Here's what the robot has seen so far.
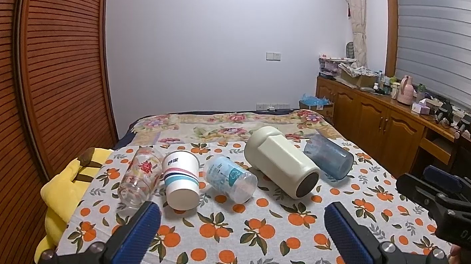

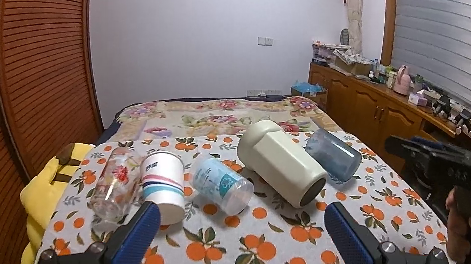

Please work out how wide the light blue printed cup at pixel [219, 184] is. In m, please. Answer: 0.051
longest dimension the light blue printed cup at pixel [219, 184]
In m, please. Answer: 0.090
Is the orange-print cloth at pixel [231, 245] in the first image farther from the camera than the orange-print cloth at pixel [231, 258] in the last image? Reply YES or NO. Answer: YES
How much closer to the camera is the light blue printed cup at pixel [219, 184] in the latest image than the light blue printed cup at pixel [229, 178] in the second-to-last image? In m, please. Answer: 0.058
